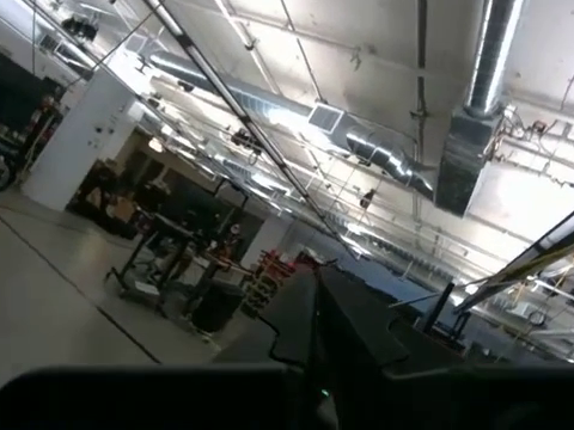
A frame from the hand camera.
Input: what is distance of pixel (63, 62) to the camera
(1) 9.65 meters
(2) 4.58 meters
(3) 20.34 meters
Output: (2)
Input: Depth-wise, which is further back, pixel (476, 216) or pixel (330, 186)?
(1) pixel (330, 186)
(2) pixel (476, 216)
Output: (1)
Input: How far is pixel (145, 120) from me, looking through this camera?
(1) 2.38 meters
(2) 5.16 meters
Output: (2)
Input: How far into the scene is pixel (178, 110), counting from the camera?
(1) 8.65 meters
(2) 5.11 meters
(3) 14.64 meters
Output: (2)
